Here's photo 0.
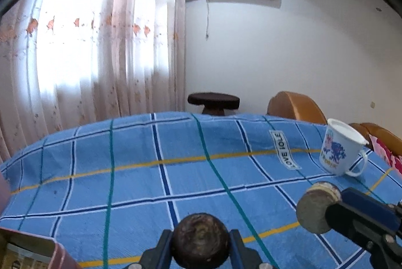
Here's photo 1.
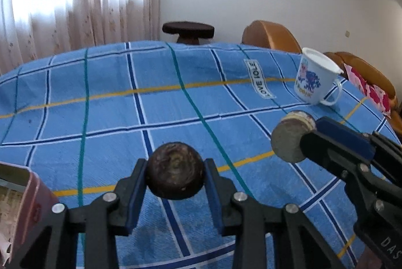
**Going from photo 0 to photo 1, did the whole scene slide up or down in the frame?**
up

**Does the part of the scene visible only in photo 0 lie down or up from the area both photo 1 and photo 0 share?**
up

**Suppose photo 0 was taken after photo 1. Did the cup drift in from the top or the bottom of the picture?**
the top

